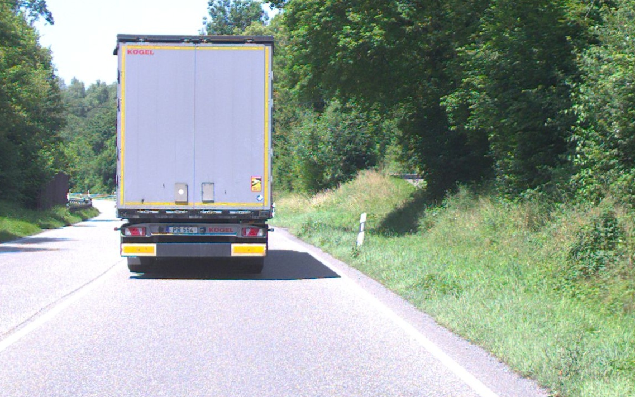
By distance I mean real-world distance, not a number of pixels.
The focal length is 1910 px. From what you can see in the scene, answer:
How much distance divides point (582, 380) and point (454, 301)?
9.91 m

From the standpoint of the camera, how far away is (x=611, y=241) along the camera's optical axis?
3002cm

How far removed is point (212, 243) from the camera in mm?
33465

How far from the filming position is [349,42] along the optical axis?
5740cm

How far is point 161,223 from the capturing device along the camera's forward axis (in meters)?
31.3

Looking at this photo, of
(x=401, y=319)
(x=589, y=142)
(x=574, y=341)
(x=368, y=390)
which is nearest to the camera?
(x=368, y=390)

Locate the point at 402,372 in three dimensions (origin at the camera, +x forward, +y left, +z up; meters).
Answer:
(16.25, -0.72, -1.46)

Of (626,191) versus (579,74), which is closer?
(626,191)

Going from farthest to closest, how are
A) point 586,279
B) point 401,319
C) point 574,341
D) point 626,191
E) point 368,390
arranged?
1. point 626,191
2. point 586,279
3. point 401,319
4. point 574,341
5. point 368,390

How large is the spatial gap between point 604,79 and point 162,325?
1746 centimetres

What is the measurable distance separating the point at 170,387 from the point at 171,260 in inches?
629

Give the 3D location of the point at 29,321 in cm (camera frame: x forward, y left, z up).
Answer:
(2164, 327, -139)

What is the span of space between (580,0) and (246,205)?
49.7ft

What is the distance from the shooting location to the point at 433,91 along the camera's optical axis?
64.0 meters

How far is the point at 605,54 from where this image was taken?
36.7m

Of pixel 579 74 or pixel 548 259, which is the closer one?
pixel 548 259

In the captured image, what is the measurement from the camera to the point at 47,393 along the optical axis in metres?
14.1

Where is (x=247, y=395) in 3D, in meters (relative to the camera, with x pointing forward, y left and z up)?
(14.20, 0.52, -1.45)

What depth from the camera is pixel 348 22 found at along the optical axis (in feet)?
184

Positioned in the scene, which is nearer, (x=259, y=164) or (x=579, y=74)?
(x=259, y=164)

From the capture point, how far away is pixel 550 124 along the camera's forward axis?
137 ft

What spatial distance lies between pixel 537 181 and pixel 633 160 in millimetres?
9218

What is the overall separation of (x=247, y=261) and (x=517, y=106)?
1451cm
